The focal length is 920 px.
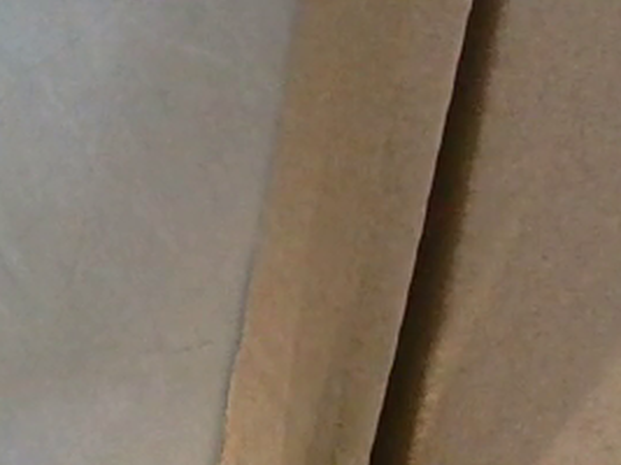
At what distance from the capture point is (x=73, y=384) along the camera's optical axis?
4.43 inches

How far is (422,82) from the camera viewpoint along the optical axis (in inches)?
3.20

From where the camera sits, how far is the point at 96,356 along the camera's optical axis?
0.372 feet

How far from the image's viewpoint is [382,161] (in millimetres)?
82

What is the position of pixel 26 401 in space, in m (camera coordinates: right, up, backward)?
(-0.034, -0.020, -0.110)

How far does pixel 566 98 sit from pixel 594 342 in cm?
2.6

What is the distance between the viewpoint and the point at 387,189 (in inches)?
3.23

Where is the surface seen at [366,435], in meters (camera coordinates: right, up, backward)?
(0.005, -0.019, -0.085)

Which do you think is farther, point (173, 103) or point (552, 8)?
point (173, 103)

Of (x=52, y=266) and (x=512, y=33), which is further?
(x=52, y=266)

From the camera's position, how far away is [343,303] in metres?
0.087

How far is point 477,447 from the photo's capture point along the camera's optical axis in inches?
3.63

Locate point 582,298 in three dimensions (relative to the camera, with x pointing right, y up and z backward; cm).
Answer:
(2.8, -0.7, -9.3)

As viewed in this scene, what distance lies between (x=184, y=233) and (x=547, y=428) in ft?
0.164

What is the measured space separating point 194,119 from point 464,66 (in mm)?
41

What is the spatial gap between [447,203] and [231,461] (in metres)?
0.055

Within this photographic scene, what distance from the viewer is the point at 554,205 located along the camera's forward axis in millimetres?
89

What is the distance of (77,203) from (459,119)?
0.159ft

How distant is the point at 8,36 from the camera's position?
3.96 inches

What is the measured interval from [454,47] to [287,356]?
1.56 inches

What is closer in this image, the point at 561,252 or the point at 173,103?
the point at 561,252
